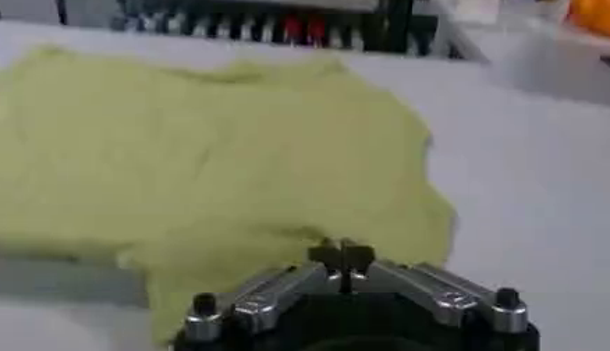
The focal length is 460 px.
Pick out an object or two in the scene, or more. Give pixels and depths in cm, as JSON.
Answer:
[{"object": "shirt", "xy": [158, 163], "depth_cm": 43.4}]

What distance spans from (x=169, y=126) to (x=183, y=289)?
229 millimetres

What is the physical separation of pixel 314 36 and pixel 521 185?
1.102 m

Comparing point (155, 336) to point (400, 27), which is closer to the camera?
point (155, 336)

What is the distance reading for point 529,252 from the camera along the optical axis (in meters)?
0.366

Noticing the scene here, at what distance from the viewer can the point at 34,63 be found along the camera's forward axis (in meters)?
0.606

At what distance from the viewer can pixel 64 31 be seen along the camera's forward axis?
0.728 meters

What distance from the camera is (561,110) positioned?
61.2cm

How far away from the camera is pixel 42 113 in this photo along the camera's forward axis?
1.639ft

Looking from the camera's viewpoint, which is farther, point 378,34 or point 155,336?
point 378,34

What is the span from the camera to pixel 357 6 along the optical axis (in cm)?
137.9

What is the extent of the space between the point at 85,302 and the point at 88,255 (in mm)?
40

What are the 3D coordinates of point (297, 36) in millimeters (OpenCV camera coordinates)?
(-22, -435, 1435)

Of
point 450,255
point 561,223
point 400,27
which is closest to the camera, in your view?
point 450,255

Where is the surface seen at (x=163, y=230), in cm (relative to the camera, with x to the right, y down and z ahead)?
(-10.6, 4.1, 35.5)

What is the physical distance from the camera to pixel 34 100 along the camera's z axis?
0.523 m

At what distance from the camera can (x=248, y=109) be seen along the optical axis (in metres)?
0.537

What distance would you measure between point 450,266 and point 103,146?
1.099ft
